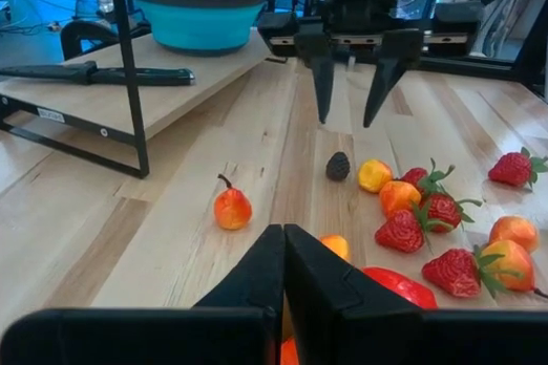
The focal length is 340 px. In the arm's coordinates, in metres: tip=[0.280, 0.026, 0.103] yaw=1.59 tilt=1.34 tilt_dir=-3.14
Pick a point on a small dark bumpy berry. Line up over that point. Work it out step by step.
Small dark bumpy berry: at (339, 167)
Where the gripper would land: below the picture
Offset right in the picture ≈ 0.076 m
Offset up in the picture ≈ 0.201 m
Picture right, in the arm's axes = (cos(yaw), sin(yaw)) = (cos(1.59), sin(1.59)) = (-0.019, 1.000)
Picture up, in the arm's axes = (-sin(yaw), cos(yaw)) = (-1.000, -0.019)
Move = offset right · picture right + offset up · picture up = 0.076 · (-0.019, 1.000) + 0.201 · (-1.000, -0.019) = (-0.202, 0.072) m
New position = tip + move = (0.280, 0.026) + (-0.202, 0.072) = (0.078, 0.098) m
Distance to move = √((-0.202)² + 0.072²) = 0.214 m
Lined up before moving (within 0.02 m)? 0.214 ≥ 0.02, so no
